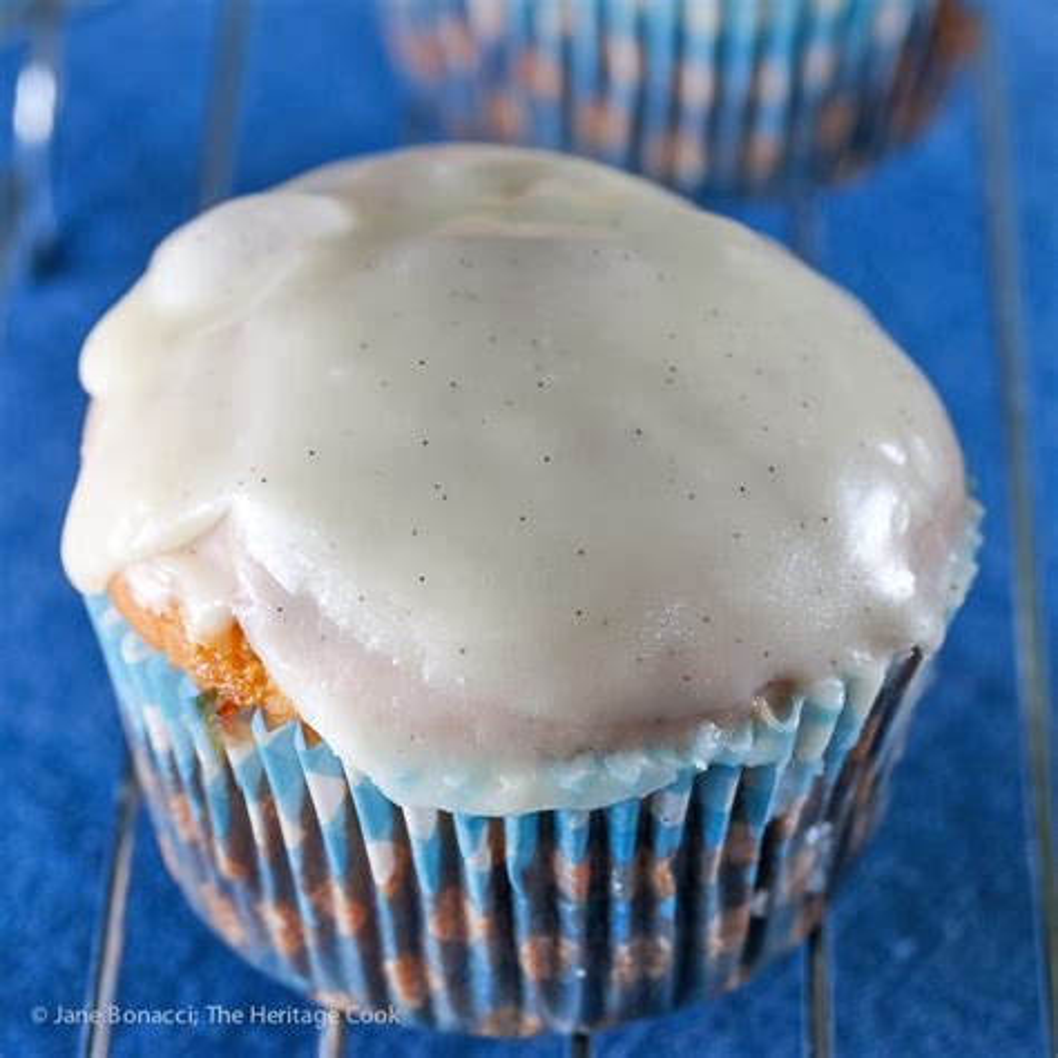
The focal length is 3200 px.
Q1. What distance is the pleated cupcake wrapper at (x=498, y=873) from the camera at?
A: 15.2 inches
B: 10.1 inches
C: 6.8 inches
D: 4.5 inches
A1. B: 10.1 inches

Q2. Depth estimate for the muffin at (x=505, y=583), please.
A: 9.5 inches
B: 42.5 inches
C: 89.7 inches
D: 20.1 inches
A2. A: 9.5 inches

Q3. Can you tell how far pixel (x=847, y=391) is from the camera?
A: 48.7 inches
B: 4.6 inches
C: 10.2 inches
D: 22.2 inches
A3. C: 10.2 inches

